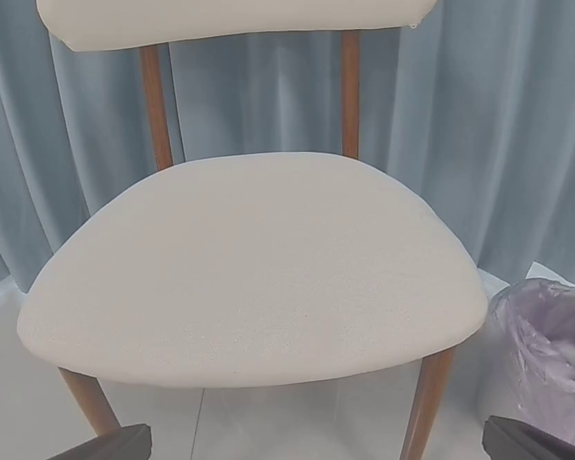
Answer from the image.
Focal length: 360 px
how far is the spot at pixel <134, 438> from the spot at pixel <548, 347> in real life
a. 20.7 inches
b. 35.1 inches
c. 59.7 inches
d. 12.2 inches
a. 20.7 inches
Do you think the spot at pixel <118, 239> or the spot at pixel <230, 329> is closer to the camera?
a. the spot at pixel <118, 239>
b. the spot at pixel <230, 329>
b. the spot at pixel <230, 329>
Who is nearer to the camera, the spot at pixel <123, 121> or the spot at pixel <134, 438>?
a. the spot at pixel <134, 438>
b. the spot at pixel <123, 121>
a. the spot at pixel <134, 438>
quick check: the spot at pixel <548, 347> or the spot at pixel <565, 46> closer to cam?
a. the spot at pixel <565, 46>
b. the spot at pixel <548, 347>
b. the spot at pixel <548, 347>
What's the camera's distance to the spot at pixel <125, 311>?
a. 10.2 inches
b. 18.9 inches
a. 10.2 inches
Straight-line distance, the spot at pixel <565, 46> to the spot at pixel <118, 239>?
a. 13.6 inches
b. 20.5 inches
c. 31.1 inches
c. 31.1 inches
